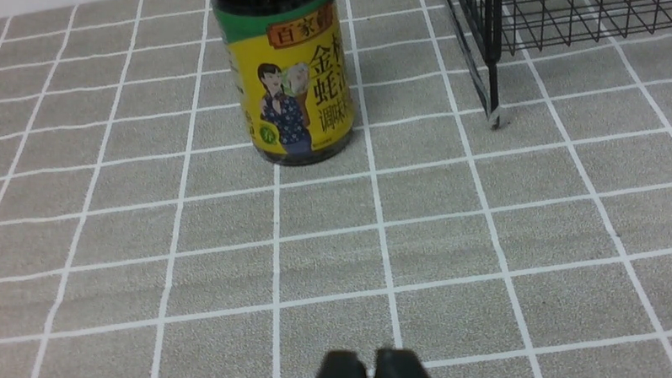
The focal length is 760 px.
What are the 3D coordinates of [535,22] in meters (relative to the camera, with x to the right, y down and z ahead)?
(0.114, -0.095, 0.435)

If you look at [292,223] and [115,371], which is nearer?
[115,371]

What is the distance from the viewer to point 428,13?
0.481 m

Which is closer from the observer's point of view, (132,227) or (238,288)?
(238,288)

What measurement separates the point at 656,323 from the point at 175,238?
0.204m

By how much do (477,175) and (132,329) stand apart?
0.547ft

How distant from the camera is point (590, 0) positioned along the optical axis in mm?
465

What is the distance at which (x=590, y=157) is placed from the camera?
1.157 feet

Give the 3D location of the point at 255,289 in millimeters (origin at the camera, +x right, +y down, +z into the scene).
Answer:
(-33, 42, 314)

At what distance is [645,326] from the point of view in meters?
0.276

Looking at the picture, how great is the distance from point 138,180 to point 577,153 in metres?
0.213

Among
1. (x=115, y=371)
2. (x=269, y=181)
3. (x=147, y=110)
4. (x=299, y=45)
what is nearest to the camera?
(x=115, y=371)

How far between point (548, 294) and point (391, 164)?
108mm

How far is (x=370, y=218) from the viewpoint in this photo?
0.338m

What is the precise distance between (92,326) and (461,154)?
0.604ft

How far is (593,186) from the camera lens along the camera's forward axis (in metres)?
0.337

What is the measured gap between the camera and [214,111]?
424 millimetres

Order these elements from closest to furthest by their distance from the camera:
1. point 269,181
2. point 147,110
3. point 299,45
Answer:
point 299,45 < point 269,181 < point 147,110

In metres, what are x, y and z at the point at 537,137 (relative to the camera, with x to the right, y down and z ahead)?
(0.098, -0.025, 0.369)

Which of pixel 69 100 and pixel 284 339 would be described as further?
pixel 69 100

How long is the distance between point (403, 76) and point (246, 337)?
0.194m

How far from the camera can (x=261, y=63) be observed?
33.8 cm

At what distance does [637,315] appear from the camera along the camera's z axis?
0.280m
